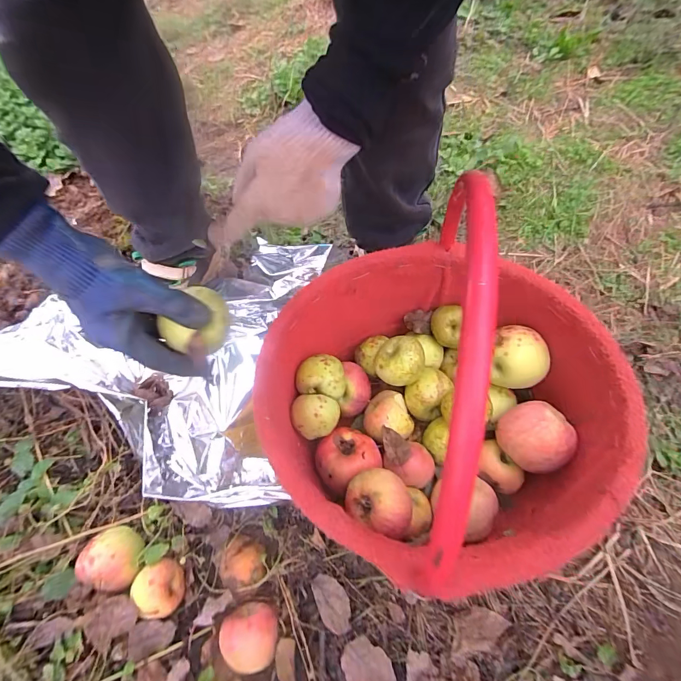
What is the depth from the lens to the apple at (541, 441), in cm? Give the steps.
Edge pixels: (509, 410), (564, 465)
Physical size parallel to the image plane ≈ 9.4 cm
Size in the image = sqrt((564 - 509)^2 + (465 - 410)^2) = 78 px
Focal length ≈ 390 px
Distance = focal length * physical size / size in the image = 390 * 9.4 / 78 = 47.0 cm
